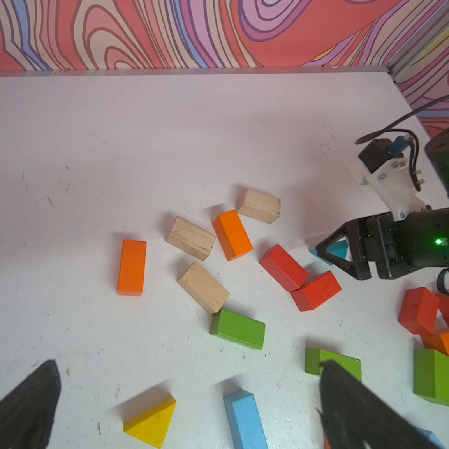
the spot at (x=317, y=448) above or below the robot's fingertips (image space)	Below.
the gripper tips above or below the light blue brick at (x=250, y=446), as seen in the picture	Above.
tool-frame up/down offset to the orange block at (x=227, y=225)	Down by 3.0 inches.
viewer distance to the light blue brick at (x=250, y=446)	11.0 inches.
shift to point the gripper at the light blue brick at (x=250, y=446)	Right by 2.7 inches and down by 9.2 inches.
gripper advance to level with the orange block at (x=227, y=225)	10.5 inches.
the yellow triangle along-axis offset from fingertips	3.5 inches.
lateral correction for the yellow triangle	Left.
